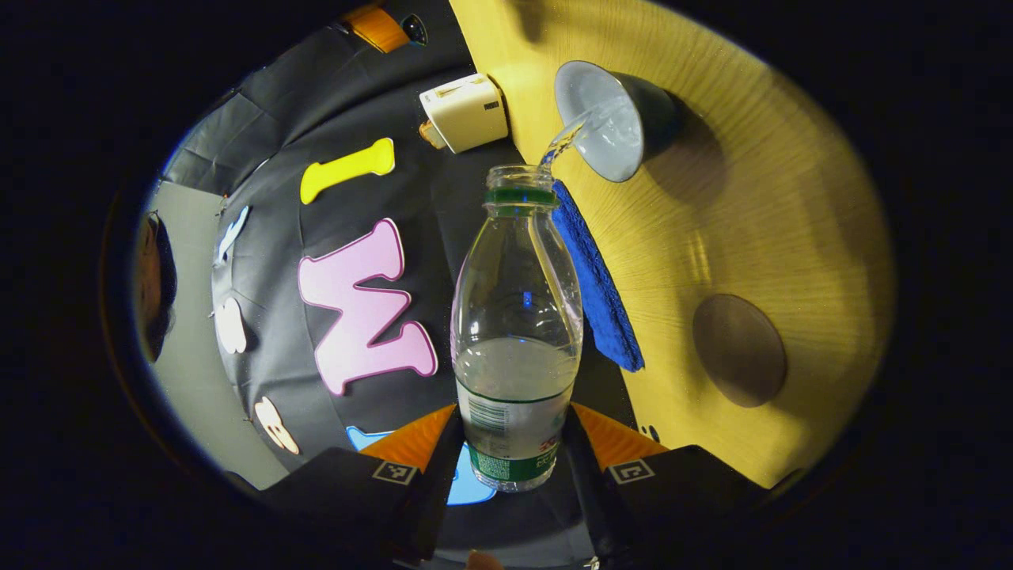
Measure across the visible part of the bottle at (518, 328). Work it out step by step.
True span: about 5.6 cm
Endpoints: (450, 328), (582, 328)
Apparent span = 582 - 450 = 132 px
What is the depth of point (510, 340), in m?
0.095
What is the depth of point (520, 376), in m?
0.096
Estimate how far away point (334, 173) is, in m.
0.482
